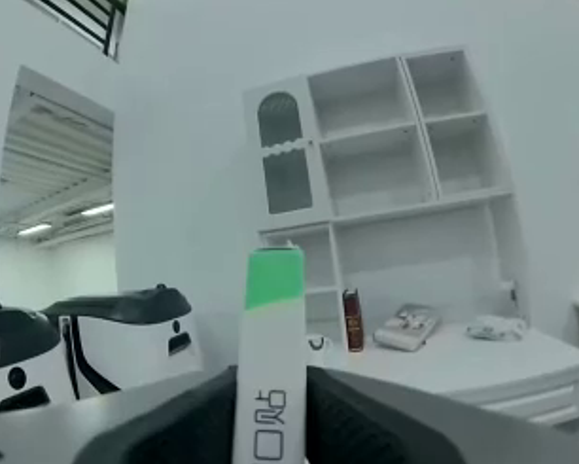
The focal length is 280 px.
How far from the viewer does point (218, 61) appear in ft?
5.365

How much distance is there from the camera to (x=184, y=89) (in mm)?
1695

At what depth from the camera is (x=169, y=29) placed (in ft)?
5.957

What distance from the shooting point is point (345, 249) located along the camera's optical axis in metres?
1.329

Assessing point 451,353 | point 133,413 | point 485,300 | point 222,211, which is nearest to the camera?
point 133,413

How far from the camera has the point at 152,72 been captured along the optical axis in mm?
1811

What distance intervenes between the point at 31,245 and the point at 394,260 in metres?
7.625

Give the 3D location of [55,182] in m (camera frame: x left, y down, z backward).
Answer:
(3.296, -0.690, -3.296)

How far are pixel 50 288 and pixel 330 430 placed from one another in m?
7.742

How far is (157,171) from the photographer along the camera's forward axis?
5.584 ft

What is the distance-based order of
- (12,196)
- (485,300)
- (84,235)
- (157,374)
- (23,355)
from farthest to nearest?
1. (84,235)
2. (12,196)
3. (485,300)
4. (157,374)
5. (23,355)

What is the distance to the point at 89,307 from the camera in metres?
0.962

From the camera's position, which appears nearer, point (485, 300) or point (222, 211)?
point (485, 300)

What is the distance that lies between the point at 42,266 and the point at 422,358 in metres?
7.677

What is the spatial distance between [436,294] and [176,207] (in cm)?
146.7

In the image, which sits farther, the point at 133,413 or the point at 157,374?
the point at 157,374

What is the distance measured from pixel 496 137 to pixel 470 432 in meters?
1.246

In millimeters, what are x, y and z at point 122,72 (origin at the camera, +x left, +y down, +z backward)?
(1353, -1299, -1927)

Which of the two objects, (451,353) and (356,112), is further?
(356,112)

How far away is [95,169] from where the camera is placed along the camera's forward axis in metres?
3.167

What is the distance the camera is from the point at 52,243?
513.7cm

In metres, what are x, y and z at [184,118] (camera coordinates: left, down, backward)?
(0.665, -0.725, -1.675)

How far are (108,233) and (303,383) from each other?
569.7cm
